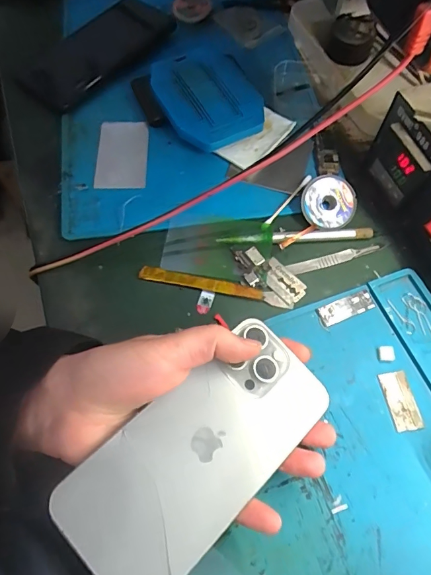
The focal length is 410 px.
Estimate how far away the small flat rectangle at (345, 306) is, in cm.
30.9
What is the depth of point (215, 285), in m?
0.314
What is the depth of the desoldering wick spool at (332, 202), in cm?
34.3
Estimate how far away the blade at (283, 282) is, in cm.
31.9
